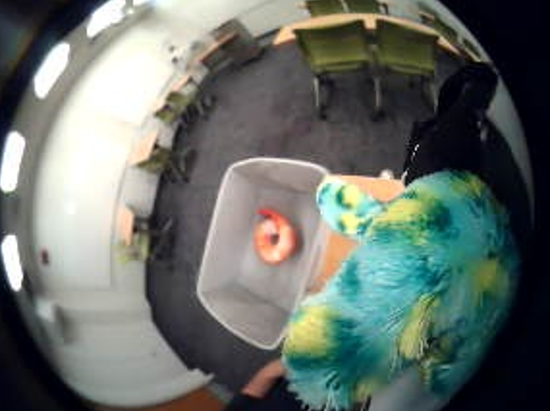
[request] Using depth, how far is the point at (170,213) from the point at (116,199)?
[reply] I get 91.9cm.
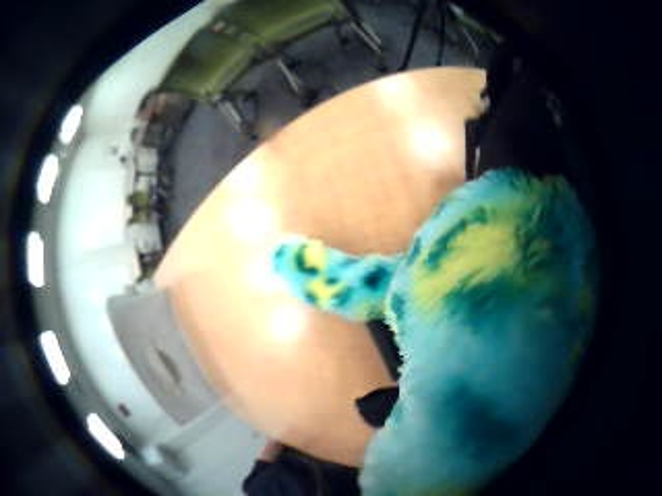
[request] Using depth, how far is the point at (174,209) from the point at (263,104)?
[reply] I get 183.5cm.
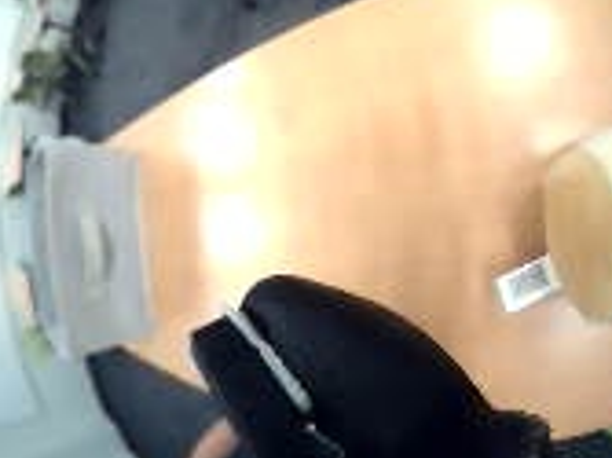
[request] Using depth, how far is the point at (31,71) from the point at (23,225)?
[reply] I get 141.6cm.
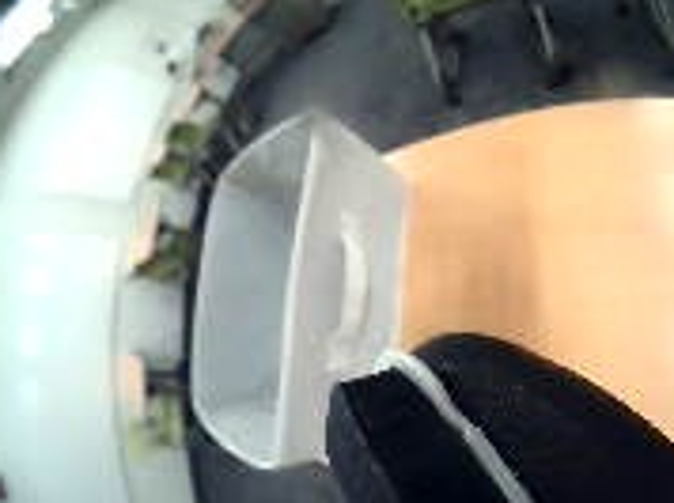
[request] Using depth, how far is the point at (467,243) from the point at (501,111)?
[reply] I get 109.1cm.
